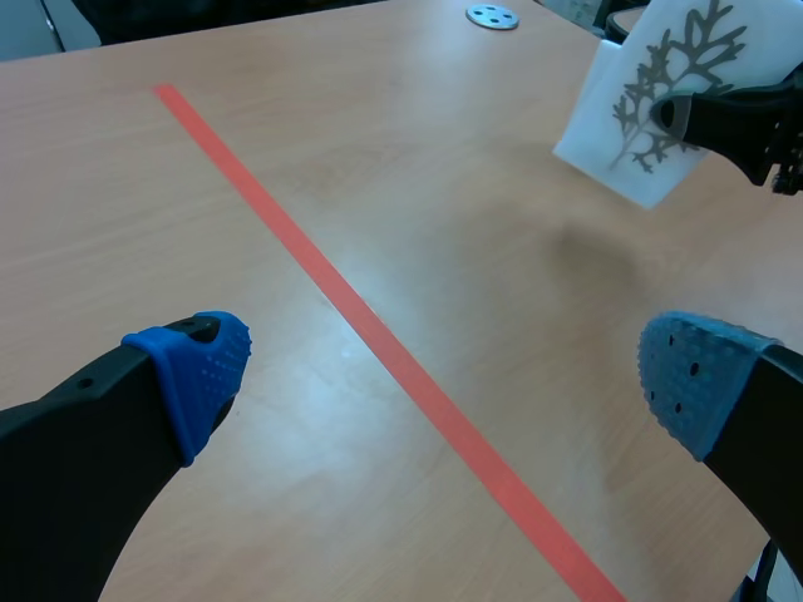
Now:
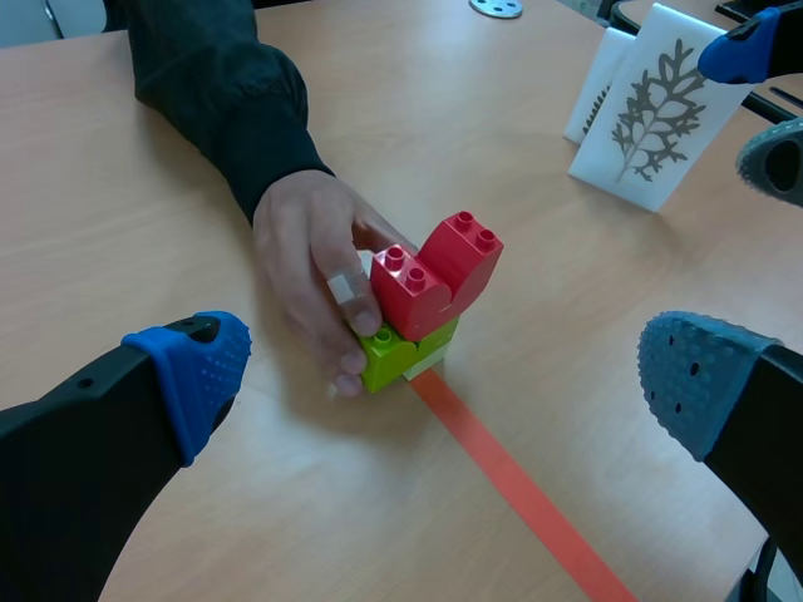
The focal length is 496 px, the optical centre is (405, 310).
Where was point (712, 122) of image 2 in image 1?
hidden
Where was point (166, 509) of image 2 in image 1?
[166, 520]
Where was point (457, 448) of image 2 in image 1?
[455, 457]
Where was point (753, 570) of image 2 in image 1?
[752, 577]
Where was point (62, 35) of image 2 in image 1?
[63, 48]
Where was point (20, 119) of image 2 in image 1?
[22, 132]
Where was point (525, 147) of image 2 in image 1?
[521, 157]
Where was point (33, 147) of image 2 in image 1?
[35, 159]
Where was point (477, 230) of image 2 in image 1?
moved
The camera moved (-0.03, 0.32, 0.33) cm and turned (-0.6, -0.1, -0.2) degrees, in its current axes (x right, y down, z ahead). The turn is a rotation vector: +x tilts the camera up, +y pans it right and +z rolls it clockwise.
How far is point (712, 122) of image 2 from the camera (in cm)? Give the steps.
Same point in image 1: hidden, so can't triangulate
Depth by eye ≈ 37.1 cm
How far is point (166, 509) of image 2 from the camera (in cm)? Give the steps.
Same point in image 1: (166, 520)
Lens distortion: small
With the camera's turn undone = (166, 520) rotated by (0.6, 0.1, 0.2) degrees = (167, 513)
Parallax in y = 513 − 509 = 4 px, too small to triangulate
Depth by eye ≈ 24.3 cm
